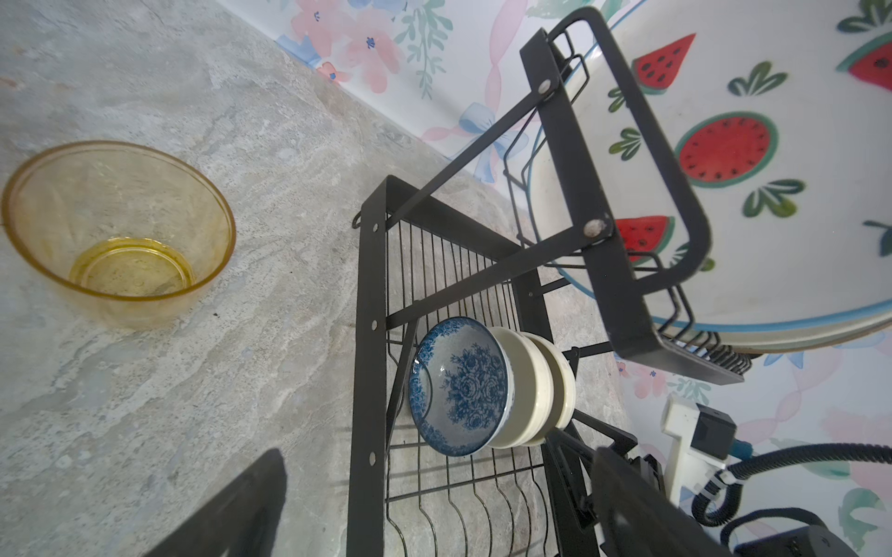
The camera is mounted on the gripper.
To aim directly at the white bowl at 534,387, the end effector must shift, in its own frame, down.
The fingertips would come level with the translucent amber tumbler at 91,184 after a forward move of 115mm.
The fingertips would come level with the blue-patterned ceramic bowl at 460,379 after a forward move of 192mm.
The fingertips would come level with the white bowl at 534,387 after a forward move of 159mm.
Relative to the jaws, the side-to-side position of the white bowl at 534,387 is 92mm to the right.
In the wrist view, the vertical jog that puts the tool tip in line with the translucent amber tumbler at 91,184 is 58mm up.
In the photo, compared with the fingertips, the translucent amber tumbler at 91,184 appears higher.
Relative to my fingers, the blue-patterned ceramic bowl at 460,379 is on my right.
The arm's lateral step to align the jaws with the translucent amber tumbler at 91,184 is 186mm to the left.
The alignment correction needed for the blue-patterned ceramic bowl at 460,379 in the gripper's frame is 25mm to the right and 143mm down.
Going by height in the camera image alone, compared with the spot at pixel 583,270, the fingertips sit lower.
